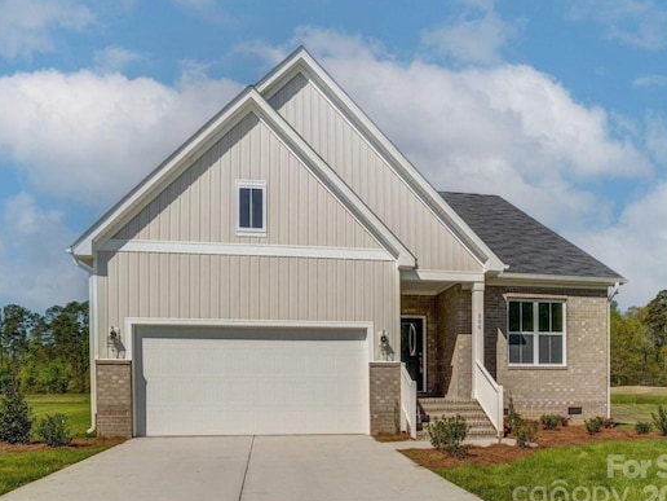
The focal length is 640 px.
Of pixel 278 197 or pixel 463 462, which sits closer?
pixel 463 462

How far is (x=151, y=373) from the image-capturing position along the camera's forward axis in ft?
42.5

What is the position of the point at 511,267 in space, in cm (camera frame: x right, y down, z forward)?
(445, 42, 1611)

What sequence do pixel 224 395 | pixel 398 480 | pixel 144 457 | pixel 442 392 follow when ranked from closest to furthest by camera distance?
pixel 398 480 < pixel 144 457 < pixel 224 395 < pixel 442 392

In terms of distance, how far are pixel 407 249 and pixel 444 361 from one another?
10.9ft

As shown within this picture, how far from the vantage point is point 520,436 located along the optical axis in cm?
1140

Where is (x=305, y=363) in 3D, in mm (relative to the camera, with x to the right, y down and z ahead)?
(-589, 2379, 13548)

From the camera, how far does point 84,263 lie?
43.4ft

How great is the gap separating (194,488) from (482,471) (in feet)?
13.2

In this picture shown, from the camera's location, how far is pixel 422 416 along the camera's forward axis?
13928 mm

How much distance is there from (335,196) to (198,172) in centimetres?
293

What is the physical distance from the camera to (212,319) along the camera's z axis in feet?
42.8

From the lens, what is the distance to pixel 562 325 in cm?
1662

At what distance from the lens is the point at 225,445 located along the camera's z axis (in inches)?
460

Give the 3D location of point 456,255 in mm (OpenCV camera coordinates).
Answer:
(2904, 121, 15116)

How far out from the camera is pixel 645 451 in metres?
10.1

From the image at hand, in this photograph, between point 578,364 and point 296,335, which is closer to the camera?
point 296,335

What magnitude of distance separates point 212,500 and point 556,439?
7890 mm

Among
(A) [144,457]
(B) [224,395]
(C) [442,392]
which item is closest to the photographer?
(A) [144,457]

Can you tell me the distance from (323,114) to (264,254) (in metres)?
4.30

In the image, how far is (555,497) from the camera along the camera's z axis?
753 cm

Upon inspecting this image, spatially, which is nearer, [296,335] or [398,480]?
[398,480]

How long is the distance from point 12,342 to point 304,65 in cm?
3722
